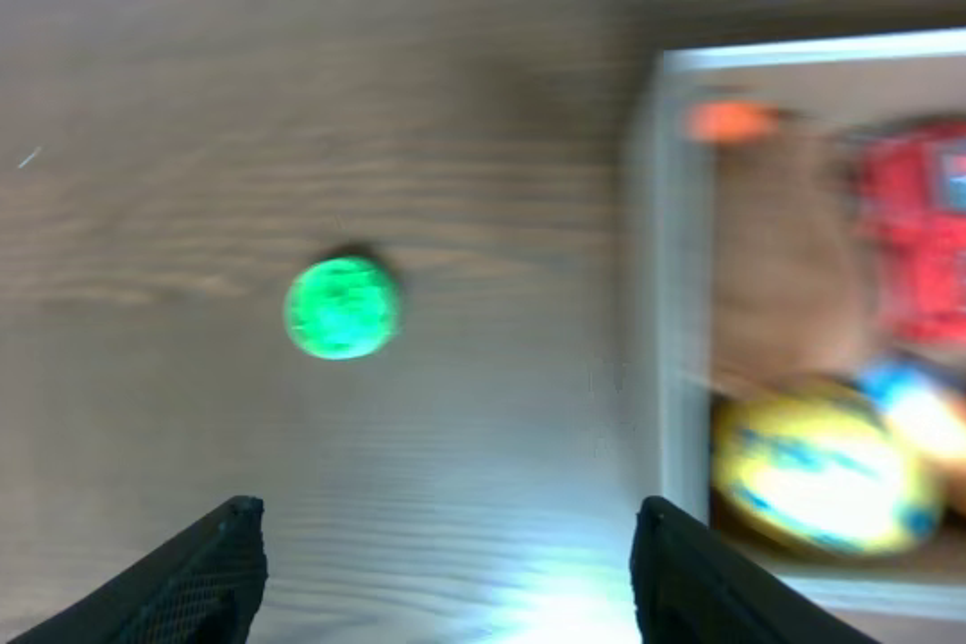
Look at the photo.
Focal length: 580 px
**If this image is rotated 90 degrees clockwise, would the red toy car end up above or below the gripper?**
below

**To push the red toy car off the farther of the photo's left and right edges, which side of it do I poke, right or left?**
right

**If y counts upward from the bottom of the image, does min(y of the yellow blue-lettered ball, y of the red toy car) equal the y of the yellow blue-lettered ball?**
yes

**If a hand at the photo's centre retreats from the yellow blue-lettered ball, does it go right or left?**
left

